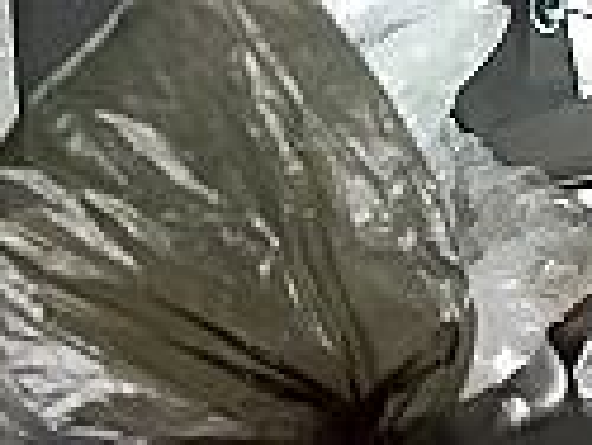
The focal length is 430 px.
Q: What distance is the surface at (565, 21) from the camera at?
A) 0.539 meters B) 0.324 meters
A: A)
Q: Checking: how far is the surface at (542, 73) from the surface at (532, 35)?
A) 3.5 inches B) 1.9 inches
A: B)
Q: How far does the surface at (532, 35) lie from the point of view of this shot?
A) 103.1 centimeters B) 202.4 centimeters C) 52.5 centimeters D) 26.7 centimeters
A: C)
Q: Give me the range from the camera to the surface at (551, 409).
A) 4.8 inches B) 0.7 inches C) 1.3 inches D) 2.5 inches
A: A)
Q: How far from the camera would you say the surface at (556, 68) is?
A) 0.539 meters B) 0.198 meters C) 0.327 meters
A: A)
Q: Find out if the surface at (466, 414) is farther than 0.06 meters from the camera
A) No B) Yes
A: B)
